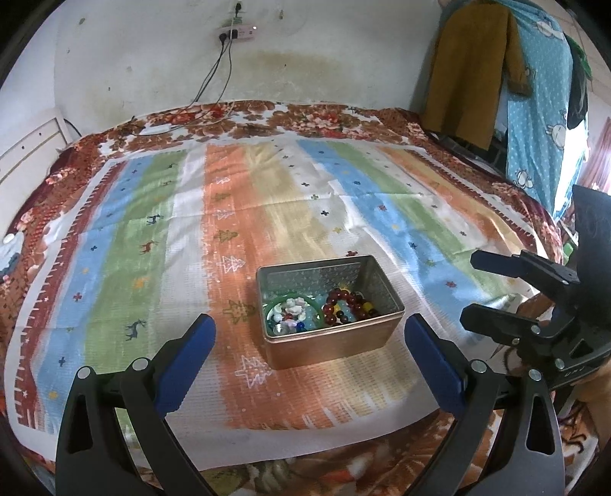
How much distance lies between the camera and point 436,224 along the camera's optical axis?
19.57 inches

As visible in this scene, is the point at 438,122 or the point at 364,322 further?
the point at 438,122

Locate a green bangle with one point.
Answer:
(272, 305)

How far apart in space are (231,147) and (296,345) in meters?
0.67

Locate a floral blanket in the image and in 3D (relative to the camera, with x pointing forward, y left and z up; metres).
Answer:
(313, 122), at (0.936, -0.017, 0.579)

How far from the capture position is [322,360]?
0.24 metres

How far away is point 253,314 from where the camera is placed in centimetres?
28.0

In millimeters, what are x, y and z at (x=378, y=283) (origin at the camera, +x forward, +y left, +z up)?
(272, -82, -37)

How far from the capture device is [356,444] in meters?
0.16

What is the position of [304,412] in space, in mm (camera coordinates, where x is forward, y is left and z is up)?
(191, 5, -156)

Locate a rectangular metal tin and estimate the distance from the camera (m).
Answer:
(332, 345), 0.218 m

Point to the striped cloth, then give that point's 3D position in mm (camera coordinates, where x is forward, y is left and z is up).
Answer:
(229, 214), at (423, 152, 72)

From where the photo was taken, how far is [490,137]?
786 mm

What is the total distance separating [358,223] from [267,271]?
250 millimetres

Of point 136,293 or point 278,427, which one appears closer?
point 278,427

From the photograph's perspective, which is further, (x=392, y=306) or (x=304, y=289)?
(x=304, y=289)

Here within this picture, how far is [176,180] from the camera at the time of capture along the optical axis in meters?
0.50

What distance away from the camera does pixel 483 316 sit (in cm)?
10.3

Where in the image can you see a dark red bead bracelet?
(346, 297)

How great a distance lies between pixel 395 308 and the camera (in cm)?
23.1

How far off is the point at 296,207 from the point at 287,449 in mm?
406

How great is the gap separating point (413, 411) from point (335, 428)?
0.08m
